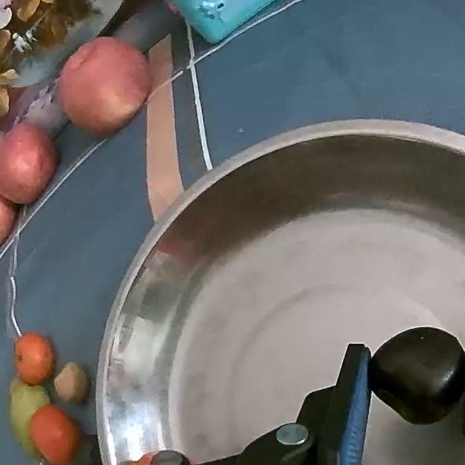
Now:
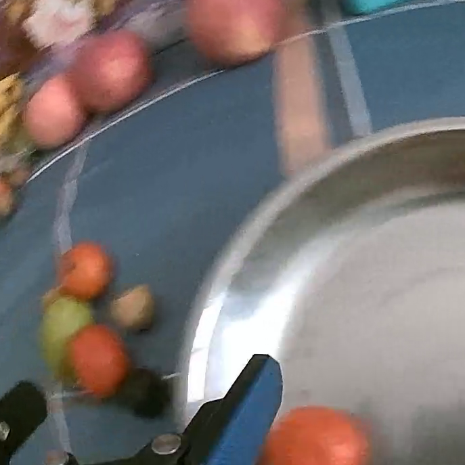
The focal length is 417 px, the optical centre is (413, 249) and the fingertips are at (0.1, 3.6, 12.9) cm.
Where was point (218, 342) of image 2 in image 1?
[120, 406]
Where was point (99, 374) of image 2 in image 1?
[56, 448]
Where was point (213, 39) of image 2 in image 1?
[87, 114]
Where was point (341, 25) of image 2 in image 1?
[195, 62]
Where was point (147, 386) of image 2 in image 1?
[90, 451]
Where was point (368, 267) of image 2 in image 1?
[233, 307]
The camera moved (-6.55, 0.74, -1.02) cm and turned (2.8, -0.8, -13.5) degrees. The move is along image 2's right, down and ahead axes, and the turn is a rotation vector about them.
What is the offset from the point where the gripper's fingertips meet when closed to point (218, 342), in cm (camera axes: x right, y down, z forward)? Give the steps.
In image 1: (120, 406)
Lens distortion: too large to triangulate
Depth ~ 15.9 cm
Right of the camera ~ -8.2 cm
Down from the camera ~ 4.0 cm
Offset = (right, down, depth) - fingertips = (-8.2, 4.0, 15.9) - (0.1, 3.6, 12.9) = (-8.3, 0.4, 3.0) cm
Would the fingertips close on that exact spot? no
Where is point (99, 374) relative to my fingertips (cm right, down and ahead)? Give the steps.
In image 1: (56, 448)
Lens distortion: too large to triangulate
Depth ~ 15.7 cm
Right of the camera ~ -15.6 cm
Down from the camera ~ 6.3 cm
Offset = (right, down, depth) - fingertips = (-15.6, 6.3, 15.7) - (0.1, 3.6, 12.9) = (-15.7, 2.7, 2.8) cm
Would the fingertips close on that exact spot? no
